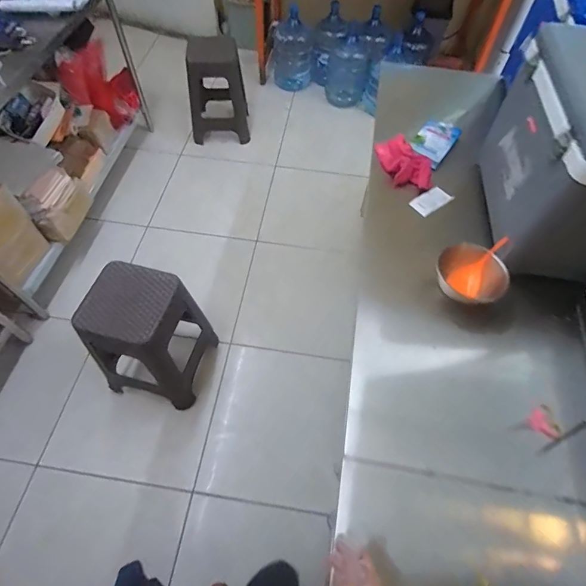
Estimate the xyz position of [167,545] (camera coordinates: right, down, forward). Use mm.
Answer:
(-456, 915, 1372)

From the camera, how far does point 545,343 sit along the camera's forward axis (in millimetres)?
959

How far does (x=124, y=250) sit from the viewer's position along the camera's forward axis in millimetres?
1959

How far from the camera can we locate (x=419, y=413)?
2.844 feet

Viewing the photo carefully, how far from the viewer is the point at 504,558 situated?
31.07 inches

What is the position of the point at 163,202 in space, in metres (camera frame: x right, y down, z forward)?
(-0.748, -0.523, 2.187)

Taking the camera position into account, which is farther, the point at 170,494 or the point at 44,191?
the point at 44,191

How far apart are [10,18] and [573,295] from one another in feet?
7.782

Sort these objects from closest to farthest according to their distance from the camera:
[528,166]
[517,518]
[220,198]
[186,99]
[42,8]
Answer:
[517,518] < [528,166] < [42,8] < [220,198] < [186,99]

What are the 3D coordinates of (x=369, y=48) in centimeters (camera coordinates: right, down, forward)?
(49.7, -158.3, 244.8)

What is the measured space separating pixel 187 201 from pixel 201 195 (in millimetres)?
92

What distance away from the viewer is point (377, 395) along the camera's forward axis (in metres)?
0.862

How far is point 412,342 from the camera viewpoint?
1.184 m

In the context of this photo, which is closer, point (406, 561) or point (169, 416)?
point (406, 561)

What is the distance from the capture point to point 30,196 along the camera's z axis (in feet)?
5.325

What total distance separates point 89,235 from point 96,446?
108.7 centimetres

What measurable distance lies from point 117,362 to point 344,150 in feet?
5.738

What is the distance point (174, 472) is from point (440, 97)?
7.247 feet

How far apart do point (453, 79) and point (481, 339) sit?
151.5cm

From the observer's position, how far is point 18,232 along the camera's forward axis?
155.0cm

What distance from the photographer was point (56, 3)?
5.486ft

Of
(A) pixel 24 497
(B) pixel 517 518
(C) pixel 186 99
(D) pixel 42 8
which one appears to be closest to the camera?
(B) pixel 517 518

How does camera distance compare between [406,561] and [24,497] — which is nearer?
[406,561]
